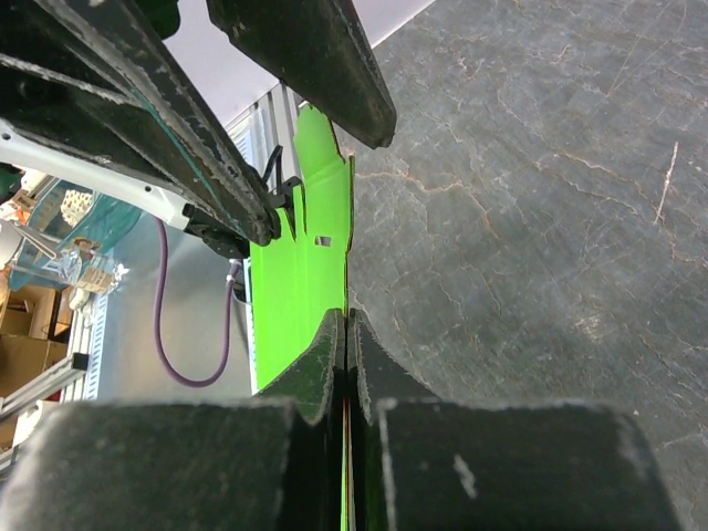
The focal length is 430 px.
The spot at [392, 53] and the spot at [603, 20]: which of them is farther from the lens?
=> My answer is the spot at [392, 53].
The spot at [31, 229] and the spot at [51, 310]: which of them is farther from the lens?
=> My answer is the spot at [51, 310].
The spot at [121, 268] and the spot at [122, 177]: which of them is farther from the lens?
=> My answer is the spot at [121, 268].
What's the as-the-crow-flies distance from the spot at [31, 229] to the spot at [122, 177]?
=> They're about 40.7 cm apart.
From where this photo was taken, how far away is the spot at [368, 175]?
=> Somewhere near 50.8 cm.
